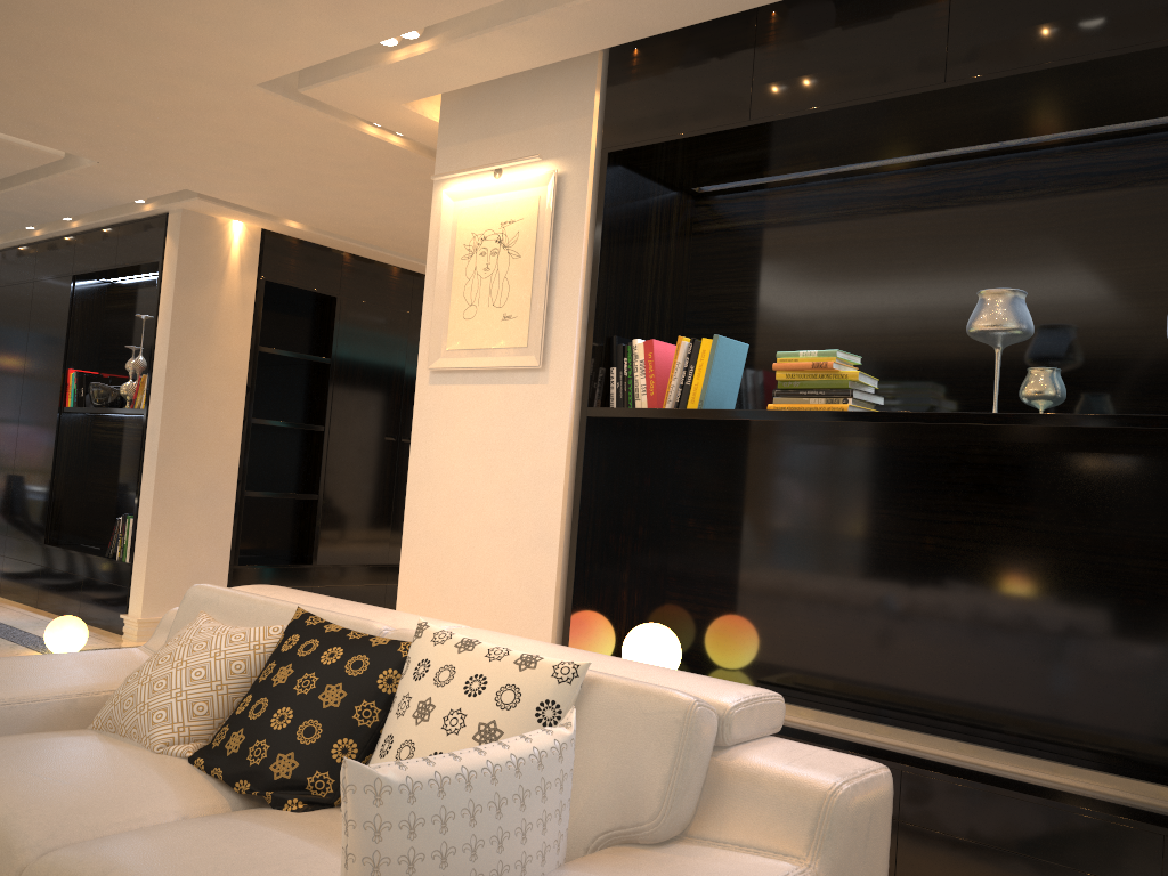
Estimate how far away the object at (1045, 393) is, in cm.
284.3
